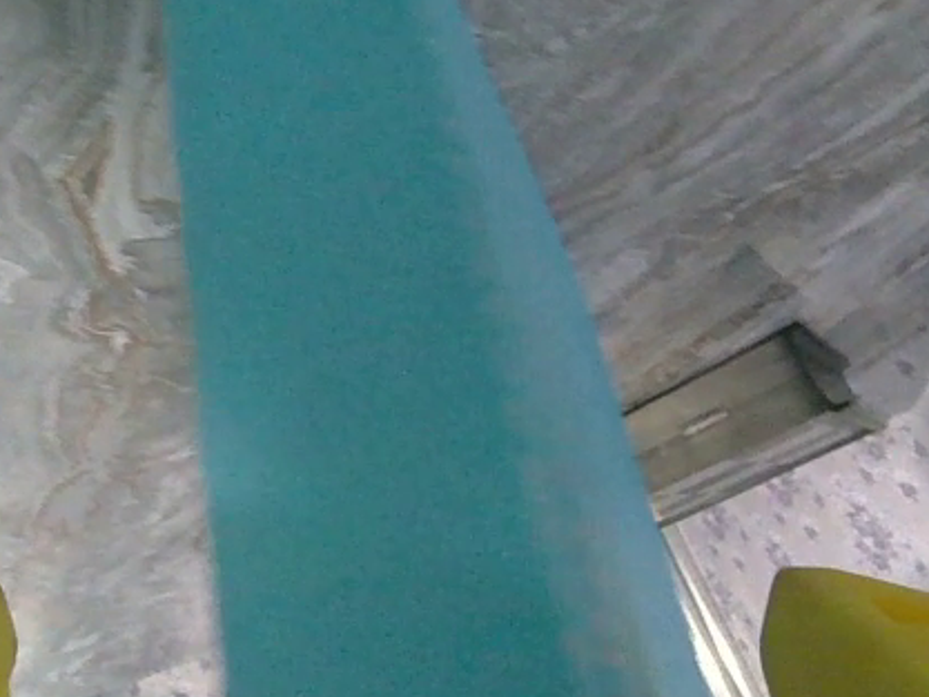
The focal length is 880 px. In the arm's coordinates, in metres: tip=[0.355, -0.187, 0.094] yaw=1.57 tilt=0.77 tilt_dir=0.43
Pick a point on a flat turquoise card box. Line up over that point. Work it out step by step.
Flat turquoise card box: pixel (382, 335)
Spot straight below the gripper: (176, 69)
Offset right in the image ≈ 0.006 m
Offset up in the image ≈ 0.040 m, after correcting for the viewing angle (in raw pixels, the point is below the landing spot)
Image right, in the arm's axes = (cos(yaw), sin(yaw)) = (cos(1.57), sin(1.57)) = (0.001, 1.000)
Image up, in the arm's axes = (-sin(yaw), cos(yaw)) = (-1.000, 0.001)
Move = offset right × image right + offset up × image up = 0.006 × (0.001, 1.000) + 0.040 × (-1.000, 0.001) = (-0.040, 0.006) m
Goal = tip + move = (0.355, -0.187) + (-0.040, 0.006) = (0.315, -0.181) m
Length of the move = √((-0.040)² + 0.006²) = 0.040 m
Already lined up (within 0.02 m)? 0.040 ≥ 0.02, so no
